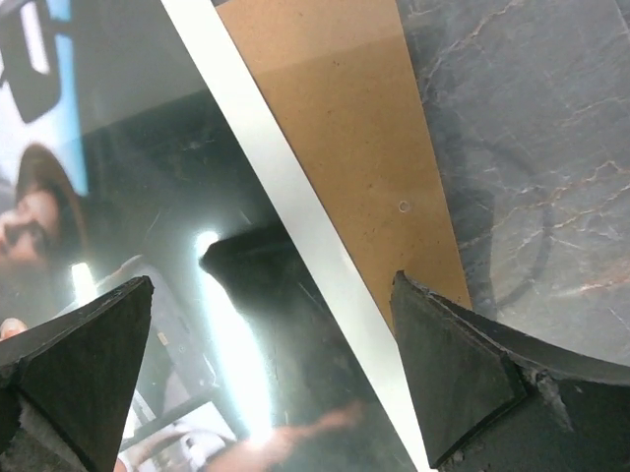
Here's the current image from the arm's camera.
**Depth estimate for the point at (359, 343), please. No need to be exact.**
about 17 centimeters

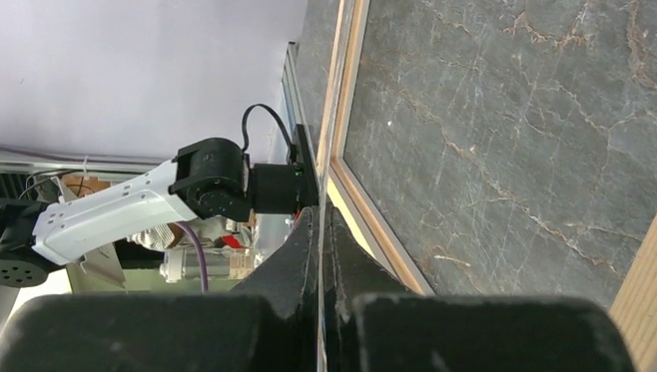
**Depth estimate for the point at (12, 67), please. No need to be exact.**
about 68 centimeters

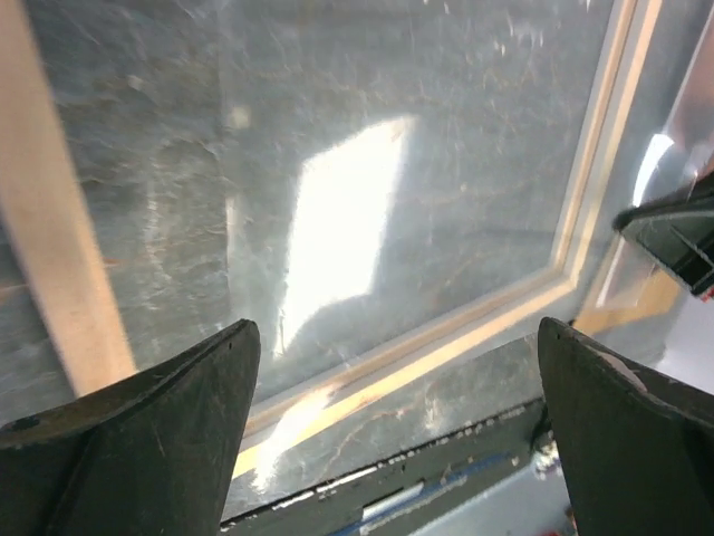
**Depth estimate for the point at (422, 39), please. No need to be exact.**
about 21 centimeters

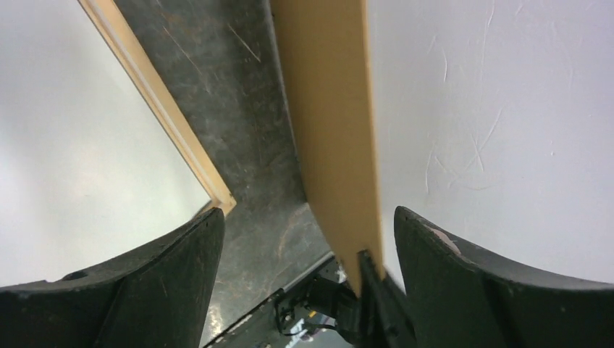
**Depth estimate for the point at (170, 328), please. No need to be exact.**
about 9 centimeters

